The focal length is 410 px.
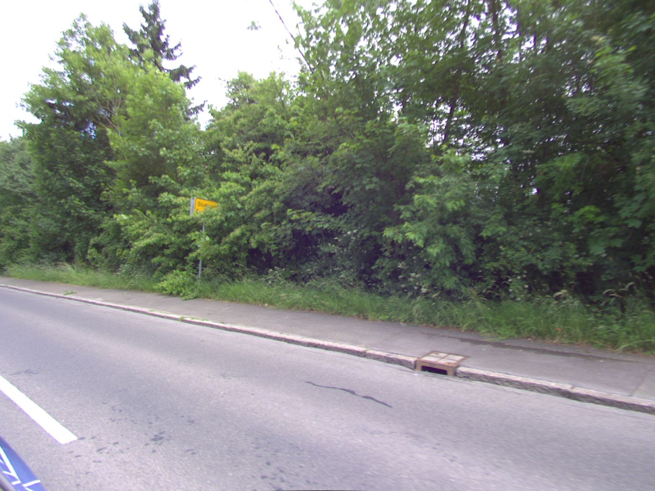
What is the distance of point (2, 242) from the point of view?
2940cm

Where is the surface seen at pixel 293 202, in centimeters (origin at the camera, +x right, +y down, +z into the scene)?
(-91, -112, 1096)

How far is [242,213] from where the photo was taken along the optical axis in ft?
40.2

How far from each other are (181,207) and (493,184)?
11.5 m

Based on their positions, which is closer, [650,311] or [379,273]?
[650,311]

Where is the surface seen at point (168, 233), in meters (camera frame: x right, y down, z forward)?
(-5.52, -0.41, 14.14)

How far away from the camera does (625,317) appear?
19.4 ft

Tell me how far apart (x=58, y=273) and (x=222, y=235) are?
13168mm

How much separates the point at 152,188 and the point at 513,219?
13401 millimetres

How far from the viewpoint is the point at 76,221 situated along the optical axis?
19.7m

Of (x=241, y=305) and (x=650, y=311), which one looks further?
(x=241, y=305)

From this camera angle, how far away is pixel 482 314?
22.2 ft

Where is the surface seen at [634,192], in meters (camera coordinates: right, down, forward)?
(4.79, -0.80, 6.43)

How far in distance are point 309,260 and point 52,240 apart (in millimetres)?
20493

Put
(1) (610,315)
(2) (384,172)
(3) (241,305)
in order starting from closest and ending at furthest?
(1) (610,315) → (2) (384,172) → (3) (241,305)

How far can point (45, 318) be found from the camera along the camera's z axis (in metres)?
9.68

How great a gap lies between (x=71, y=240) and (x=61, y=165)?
360 cm

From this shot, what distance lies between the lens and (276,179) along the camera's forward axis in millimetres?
11184

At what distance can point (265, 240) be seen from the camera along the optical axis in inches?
421

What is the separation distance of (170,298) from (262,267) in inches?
118

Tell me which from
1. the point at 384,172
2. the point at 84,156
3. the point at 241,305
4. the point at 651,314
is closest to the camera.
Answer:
the point at 651,314

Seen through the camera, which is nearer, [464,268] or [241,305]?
[464,268]

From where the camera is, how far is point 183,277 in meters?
12.7
